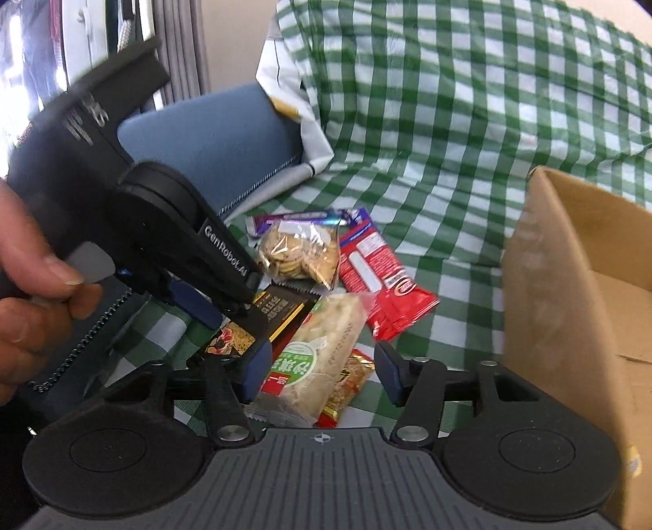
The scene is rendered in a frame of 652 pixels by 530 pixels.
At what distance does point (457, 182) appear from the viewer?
0.48 metres

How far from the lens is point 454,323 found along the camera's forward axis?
268 millimetres

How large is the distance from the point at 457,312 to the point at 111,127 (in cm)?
30.6

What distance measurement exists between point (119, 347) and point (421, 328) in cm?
27.2

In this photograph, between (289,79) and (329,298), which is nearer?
(329,298)

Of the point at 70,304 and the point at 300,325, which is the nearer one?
the point at 70,304

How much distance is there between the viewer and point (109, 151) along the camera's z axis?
0.10 metres

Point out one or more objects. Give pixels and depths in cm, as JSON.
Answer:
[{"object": "open cardboard box", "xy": [542, 285], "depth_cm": 18.1}, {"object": "small orange-gold pack", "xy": [346, 383], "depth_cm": 20.7}, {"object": "white-green pack", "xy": [321, 350], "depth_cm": 20.5}]

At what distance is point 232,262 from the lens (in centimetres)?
14.0

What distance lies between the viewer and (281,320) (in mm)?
243

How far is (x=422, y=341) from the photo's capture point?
0.25 meters

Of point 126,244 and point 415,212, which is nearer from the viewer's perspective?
point 126,244

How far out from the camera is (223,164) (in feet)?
1.15

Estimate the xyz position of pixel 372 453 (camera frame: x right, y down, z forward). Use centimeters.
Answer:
(1.0, 3.5, 5.1)

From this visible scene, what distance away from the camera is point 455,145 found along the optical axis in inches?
18.15

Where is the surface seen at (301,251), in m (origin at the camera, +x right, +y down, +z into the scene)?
(-0.020, -0.022, 0.293)

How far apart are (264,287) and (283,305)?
56 mm

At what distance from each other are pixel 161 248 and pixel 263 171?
344 mm
